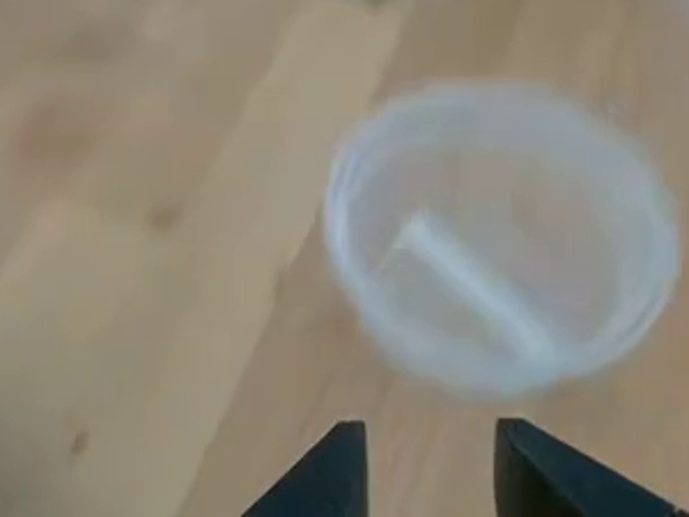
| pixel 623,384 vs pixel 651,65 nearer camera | Pixel 623,384. |
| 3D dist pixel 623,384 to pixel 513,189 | 0.08 meters. |
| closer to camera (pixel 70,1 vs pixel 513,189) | Pixel 513,189. |
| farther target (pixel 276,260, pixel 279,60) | Pixel 279,60. |
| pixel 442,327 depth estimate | 0.25 meters. |
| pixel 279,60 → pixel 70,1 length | 0.10 meters. |
